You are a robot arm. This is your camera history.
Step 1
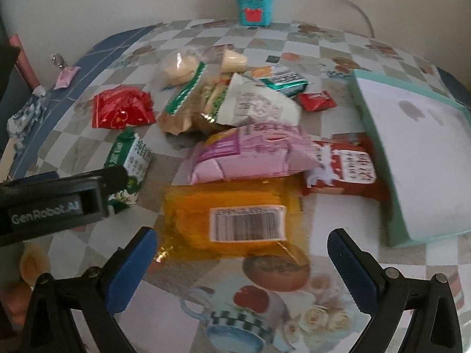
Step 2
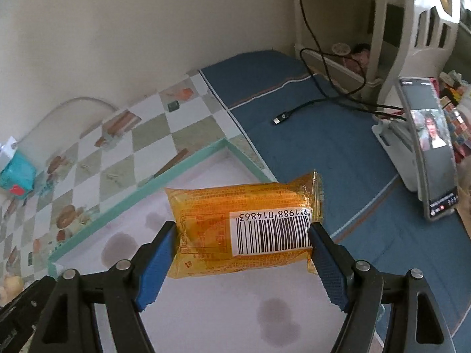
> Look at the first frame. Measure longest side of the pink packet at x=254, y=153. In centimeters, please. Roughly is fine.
9cm.
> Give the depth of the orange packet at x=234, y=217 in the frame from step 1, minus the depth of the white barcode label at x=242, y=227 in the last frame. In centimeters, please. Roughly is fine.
3cm.
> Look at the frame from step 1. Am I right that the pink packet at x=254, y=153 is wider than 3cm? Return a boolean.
True
